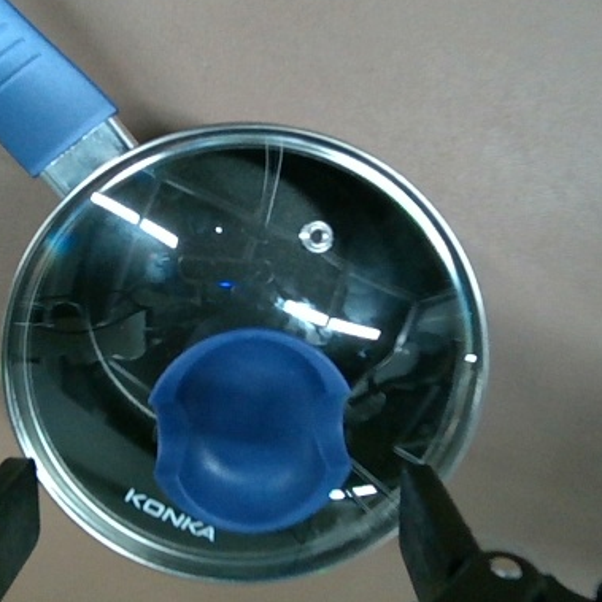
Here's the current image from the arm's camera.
Comparing the lid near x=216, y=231 with the blue knob, which is smaller in real life?
=> The blue knob
quick one: in the image, would the blue knob go down or up to get to the lid?
=> Up
